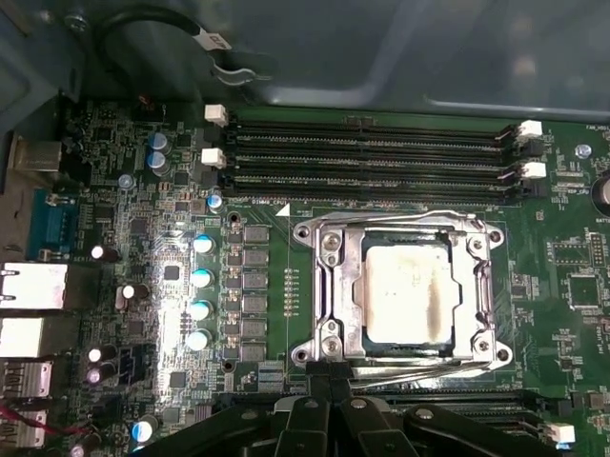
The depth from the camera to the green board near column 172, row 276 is 17.1 centimeters.
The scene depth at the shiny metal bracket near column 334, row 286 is 17.2 centimeters.
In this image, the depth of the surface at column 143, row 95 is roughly 16.7 centimeters.
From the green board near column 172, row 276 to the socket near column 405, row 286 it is 10.6 centimeters.
